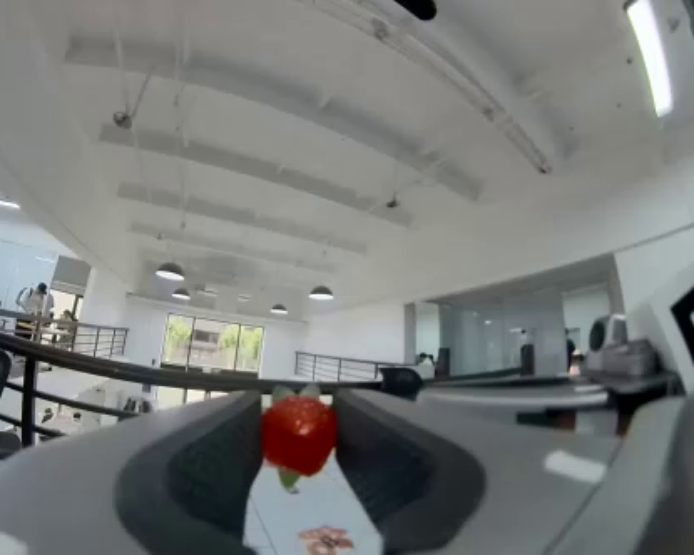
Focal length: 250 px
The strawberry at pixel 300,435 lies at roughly 8.8 cm from the camera.
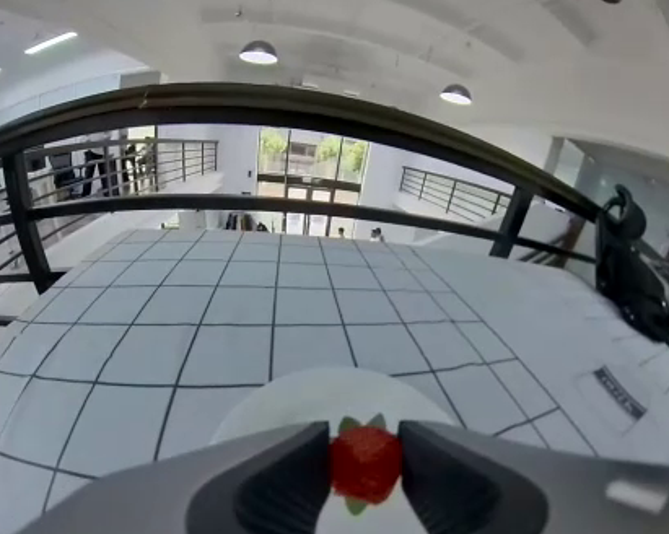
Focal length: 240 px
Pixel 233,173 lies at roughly 608.5 cm from the camera.
